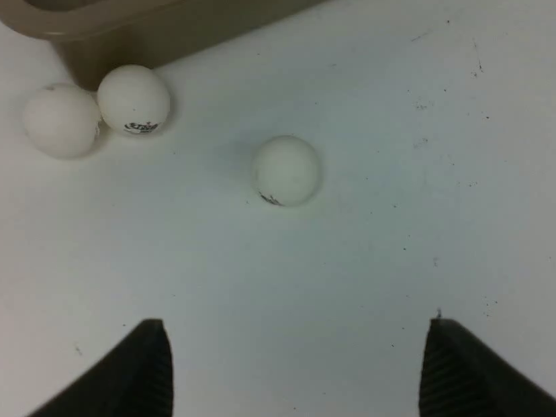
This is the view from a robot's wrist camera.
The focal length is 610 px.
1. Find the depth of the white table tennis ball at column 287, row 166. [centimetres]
~32.5 cm
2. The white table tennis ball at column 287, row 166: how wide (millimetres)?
~37 mm
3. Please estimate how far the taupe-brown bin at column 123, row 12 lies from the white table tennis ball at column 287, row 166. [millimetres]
~111 mm
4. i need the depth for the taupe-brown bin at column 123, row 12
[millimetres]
~281 mm
